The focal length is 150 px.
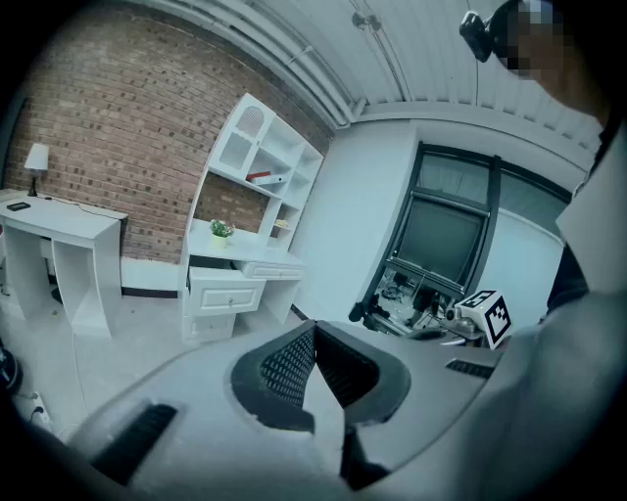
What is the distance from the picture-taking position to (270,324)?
4.847ft

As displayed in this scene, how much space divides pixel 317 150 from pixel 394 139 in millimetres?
983

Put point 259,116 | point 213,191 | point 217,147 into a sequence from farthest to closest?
point 213,191 → point 259,116 → point 217,147

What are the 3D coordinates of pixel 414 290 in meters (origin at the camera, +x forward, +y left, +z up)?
(1.423, -1.127, -0.473)

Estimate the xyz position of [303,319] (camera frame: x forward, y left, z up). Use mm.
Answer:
(1752, 123, -905)

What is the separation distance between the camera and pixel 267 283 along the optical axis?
1791mm

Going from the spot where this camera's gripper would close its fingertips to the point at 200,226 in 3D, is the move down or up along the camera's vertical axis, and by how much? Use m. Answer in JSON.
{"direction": "up", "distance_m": 0.237}

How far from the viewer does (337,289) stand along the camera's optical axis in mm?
1529

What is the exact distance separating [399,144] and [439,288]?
1555 millimetres

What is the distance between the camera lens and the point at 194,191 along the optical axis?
3.444 feet

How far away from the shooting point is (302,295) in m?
1.80

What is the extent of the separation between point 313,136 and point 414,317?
2517 mm

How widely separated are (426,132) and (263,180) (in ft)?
6.14

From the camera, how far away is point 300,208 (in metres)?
1.60

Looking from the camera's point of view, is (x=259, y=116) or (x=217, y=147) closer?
(x=217, y=147)

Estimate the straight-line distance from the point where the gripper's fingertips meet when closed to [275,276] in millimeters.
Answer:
1147

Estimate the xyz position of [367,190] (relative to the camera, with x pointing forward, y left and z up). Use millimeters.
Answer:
(1468, -582, 611)

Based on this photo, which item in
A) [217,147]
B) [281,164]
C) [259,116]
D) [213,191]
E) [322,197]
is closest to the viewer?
[217,147]

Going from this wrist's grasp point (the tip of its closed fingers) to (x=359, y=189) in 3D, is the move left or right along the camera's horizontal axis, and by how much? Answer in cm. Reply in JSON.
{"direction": "right", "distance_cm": 49.8}

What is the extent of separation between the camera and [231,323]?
1.04 metres

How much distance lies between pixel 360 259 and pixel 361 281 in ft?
0.70

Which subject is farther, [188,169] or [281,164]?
[281,164]

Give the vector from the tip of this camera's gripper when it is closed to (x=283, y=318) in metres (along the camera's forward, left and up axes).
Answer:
(1.446, 0.338, -0.745)

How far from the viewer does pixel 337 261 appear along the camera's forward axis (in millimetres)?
1570

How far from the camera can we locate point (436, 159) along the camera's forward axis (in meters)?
1.35

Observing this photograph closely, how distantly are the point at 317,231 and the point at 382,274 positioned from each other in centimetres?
92.3

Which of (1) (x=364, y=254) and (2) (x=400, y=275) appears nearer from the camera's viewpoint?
(1) (x=364, y=254)
